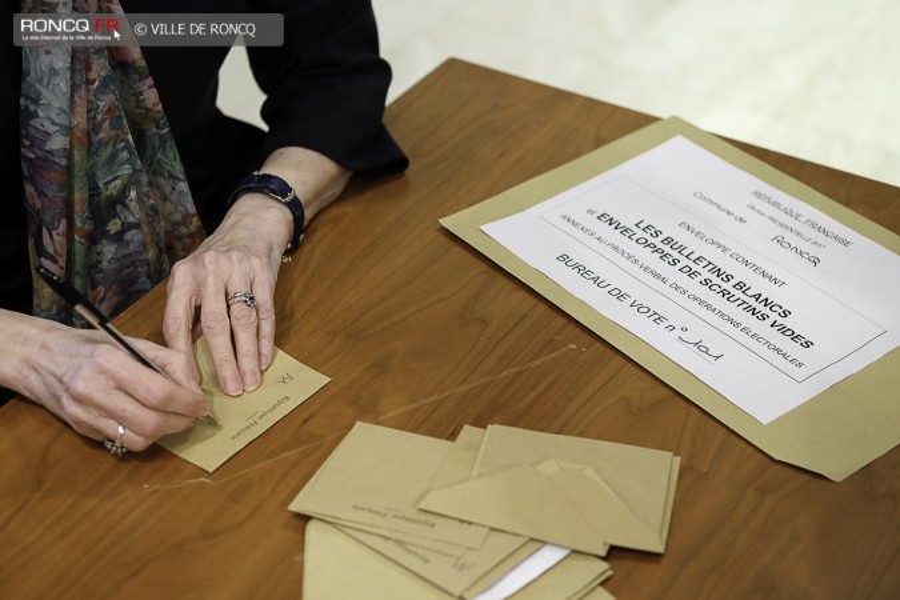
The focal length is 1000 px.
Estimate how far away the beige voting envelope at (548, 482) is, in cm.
78.5
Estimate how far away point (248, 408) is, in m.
0.886
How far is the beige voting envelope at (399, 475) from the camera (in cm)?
80.1
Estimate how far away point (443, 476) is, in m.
0.743
